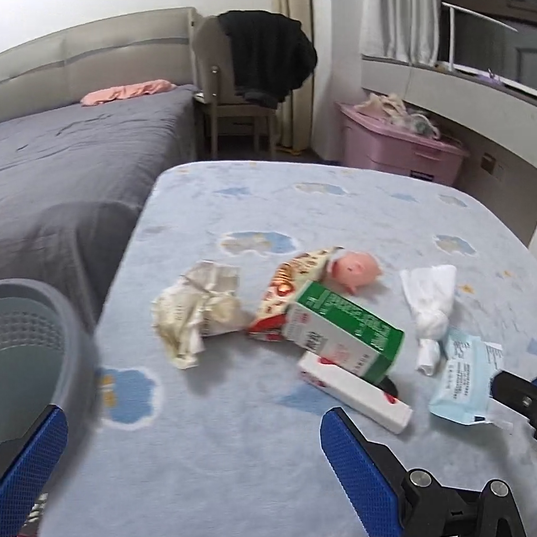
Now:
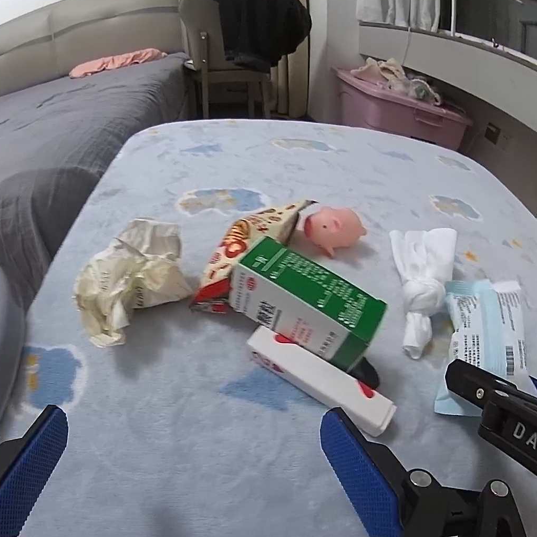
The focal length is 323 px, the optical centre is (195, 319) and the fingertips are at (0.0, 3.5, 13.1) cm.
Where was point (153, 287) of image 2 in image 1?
[221, 319]
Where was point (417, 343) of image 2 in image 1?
[431, 363]
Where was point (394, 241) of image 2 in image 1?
[404, 279]
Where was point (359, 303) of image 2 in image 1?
[384, 332]
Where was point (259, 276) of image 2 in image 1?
[312, 312]
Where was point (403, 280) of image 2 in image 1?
[415, 313]
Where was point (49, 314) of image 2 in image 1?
[117, 340]
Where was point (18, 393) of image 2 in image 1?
[96, 409]
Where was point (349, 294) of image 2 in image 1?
[377, 325]
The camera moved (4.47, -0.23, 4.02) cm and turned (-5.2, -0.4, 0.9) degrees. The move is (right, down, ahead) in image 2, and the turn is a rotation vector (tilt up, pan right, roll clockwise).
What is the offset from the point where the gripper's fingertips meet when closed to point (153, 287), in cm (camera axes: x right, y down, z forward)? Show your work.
Match in image 1: (221, 319)
Lens distortion: small
With the camera's turn undone = (221, 319) rotated by (5.2, 0.4, -0.9) degrees = (223, 289)
Shift in x = 223 - 153 = 70 px
Pixels from centre = 223 - 195 = 28 px
Depth = (focal length · move right - pixels from centre · move ahead) / shift = (323 · 4.47 - 28 · 4.02) / 70 = (1443.81 - 112.56) / 70 = 1331.25 / 70 = 19.0 cm
Right of the camera = (x - centre x) · depth / focal length = (153 - 195) · 19.0 / 323 = -2.5 cm
Down from the camera = (y - centre y) · depth / focal length = (287 - 319) · 19.0 / 323 = -1.9 cm
From the fingertips = (right, down, depth) - fingertips = (-2.5, -1.9, 19.0) - (0.0, 3.5, 13.1) = (-2.5, -5.4, 5.9) cm
Between the fingers? no
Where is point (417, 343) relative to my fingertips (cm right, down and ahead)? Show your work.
Match in image 1: (431, 363)
Lens distortion: too large to triangulate
Estimated depth ≈ 16.7 cm
Right of the camera ≈ 14.0 cm
Down from the camera ≈ 1.5 cm
From the fingertips = (right, down, depth) - fingertips = (14.0, 1.5, 16.7) - (0.0, 3.5, 13.1) = (14.0, -2.0, 3.6) cm
Between the fingers? no
